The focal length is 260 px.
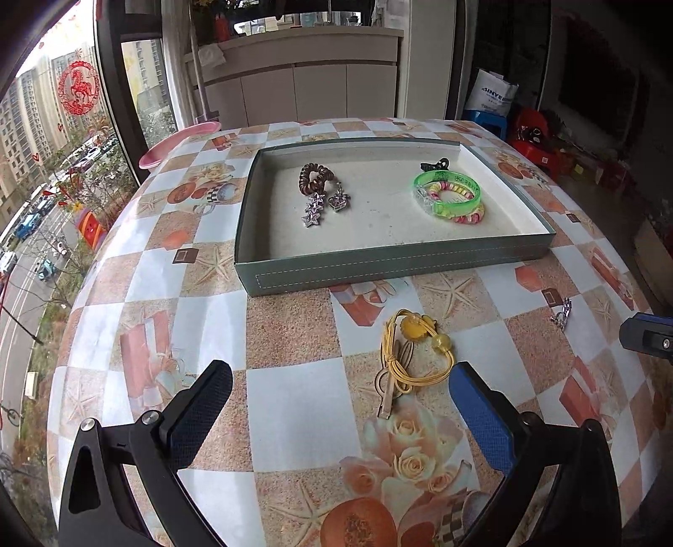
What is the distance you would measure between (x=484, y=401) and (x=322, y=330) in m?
0.117

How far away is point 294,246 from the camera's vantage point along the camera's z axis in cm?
21.9

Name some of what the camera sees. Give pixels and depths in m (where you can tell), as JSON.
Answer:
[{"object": "grey tray", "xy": [378, 265], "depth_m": 0.182}, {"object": "pink basin", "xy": [176, 143]}, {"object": "black clip", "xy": [435, 163]}, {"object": "silver heart brooch", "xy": [561, 315], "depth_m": 0.171}, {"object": "yellow hair tie", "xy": [410, 353]}]

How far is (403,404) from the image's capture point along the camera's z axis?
0.140 meters

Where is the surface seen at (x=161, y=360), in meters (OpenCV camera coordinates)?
(-0.130, 0.053, 0.152)

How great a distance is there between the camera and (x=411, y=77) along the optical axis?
3.303ft

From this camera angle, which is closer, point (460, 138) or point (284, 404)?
point (284, 404)

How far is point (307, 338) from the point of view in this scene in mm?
170

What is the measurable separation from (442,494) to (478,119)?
1.816 metres

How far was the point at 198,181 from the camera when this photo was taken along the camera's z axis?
0.988ft

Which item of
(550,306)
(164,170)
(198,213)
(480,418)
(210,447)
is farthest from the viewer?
(164,170)

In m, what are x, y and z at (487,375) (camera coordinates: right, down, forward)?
(0.100, 0.059, 0.147)

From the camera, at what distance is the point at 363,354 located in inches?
6.37

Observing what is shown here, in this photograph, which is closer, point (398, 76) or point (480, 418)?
point (480, 418)

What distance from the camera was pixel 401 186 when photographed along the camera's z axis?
0.278 meters

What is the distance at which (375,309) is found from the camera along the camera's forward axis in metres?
0.183

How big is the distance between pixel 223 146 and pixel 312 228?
0.312m

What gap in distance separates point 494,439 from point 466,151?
369 millimetres
